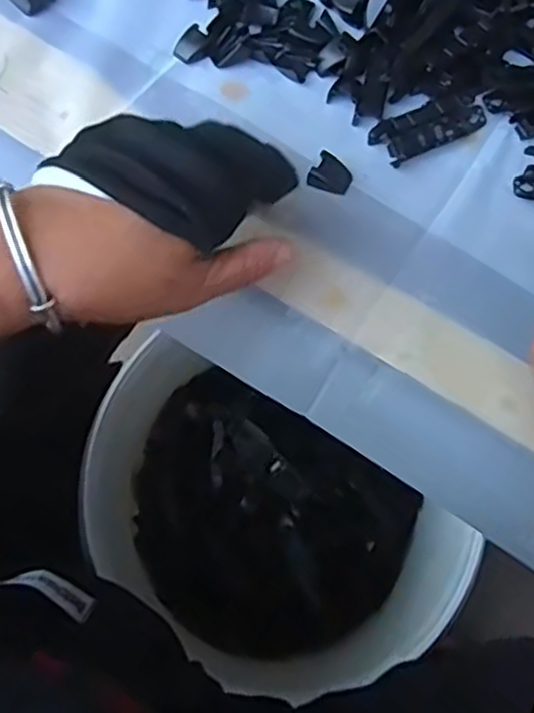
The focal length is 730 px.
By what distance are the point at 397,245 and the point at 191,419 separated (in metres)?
0.356

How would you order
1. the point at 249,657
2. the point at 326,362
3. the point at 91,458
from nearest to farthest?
1. the point at 326,362
2. the point at 91,458
3. the point at 249,657

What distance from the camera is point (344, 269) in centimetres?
38.3

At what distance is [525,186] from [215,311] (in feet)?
0.604

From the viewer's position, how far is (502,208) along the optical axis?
38.9 centimetres

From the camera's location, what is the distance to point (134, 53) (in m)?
0.420

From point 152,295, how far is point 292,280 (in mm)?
98

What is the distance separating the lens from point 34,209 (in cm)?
28.7

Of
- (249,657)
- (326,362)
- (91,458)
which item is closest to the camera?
(326,362)

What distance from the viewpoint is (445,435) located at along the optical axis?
378 millimetres

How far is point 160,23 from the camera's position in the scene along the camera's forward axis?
1.400ft

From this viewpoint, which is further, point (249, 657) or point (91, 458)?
point (249, 657)

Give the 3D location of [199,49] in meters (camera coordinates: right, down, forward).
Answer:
(-0.041, -0.183, 0.413)

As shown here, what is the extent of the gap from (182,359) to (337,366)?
0.307 meters

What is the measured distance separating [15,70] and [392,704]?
427mm

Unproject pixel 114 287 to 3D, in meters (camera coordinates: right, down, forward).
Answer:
(-0.059, -0.029, 0.293)

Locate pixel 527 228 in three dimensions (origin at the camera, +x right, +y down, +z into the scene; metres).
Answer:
(0.142, -0.070, 0.383)

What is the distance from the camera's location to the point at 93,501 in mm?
546

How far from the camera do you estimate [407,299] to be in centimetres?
37.7

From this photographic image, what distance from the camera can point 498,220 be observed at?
1.272 feet

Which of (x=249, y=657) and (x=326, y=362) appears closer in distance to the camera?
(x=326, y=362)

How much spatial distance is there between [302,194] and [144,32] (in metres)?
0.147
